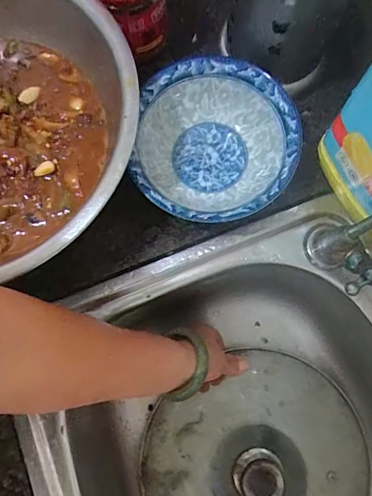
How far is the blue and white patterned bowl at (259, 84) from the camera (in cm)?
36.3
